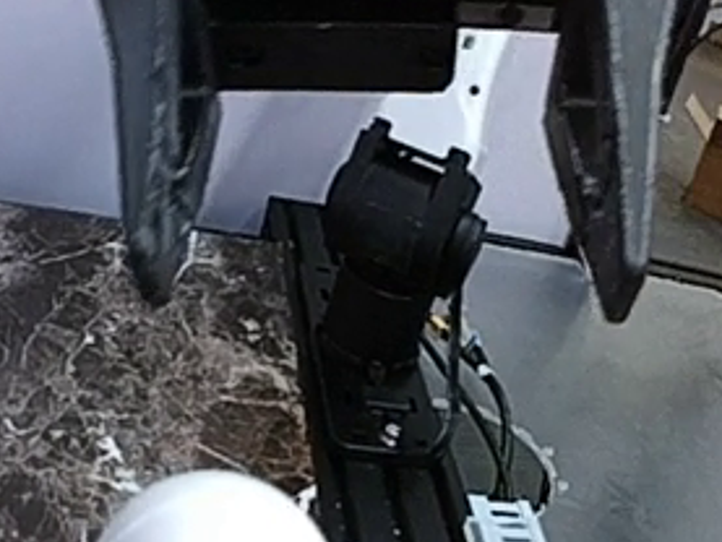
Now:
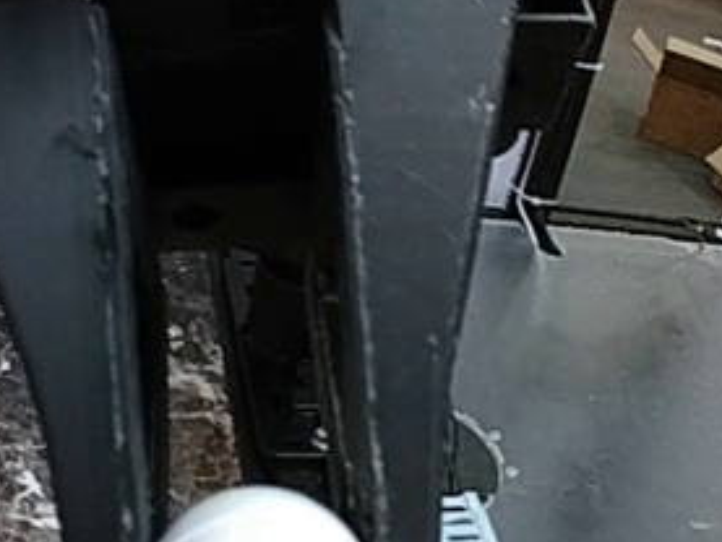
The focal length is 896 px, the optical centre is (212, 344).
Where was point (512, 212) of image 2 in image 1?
[570, 250]
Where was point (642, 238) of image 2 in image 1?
[690, 287]
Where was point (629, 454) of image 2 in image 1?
[671, 482]
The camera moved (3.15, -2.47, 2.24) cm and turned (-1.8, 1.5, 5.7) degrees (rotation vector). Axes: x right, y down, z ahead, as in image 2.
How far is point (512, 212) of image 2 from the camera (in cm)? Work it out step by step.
Same point in image 1: (570, 250)
Lens distortion: too large to triangulate
Estimated depth ≈ 75.0 cm
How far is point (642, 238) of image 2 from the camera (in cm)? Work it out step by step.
Same point in image 1: (690, 287)
Lens distortion: too large to triangulate
Estimated depth ≈ 76.1 cm
